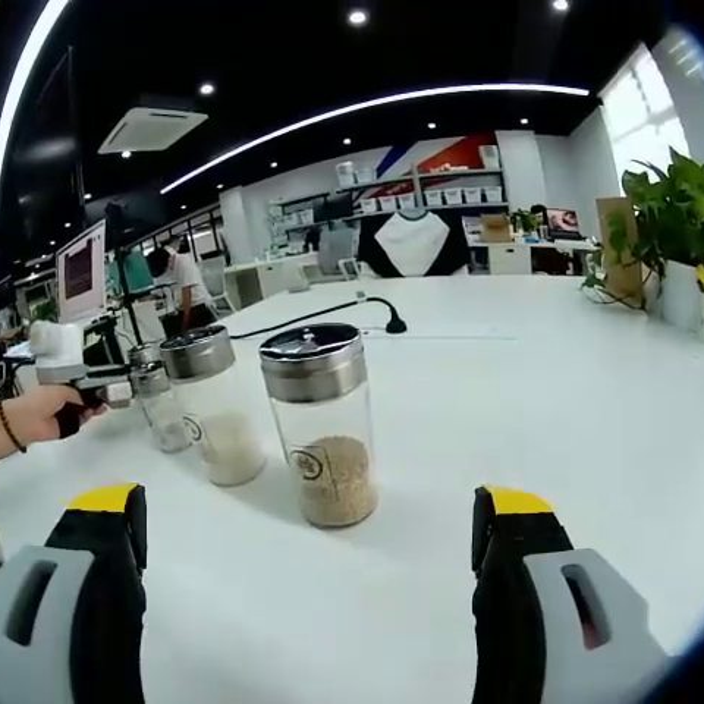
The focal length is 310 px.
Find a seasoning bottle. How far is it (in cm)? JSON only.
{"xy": [314, 367], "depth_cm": 14.1}
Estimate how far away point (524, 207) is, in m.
3.354
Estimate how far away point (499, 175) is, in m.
3.433
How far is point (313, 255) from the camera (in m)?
3.760
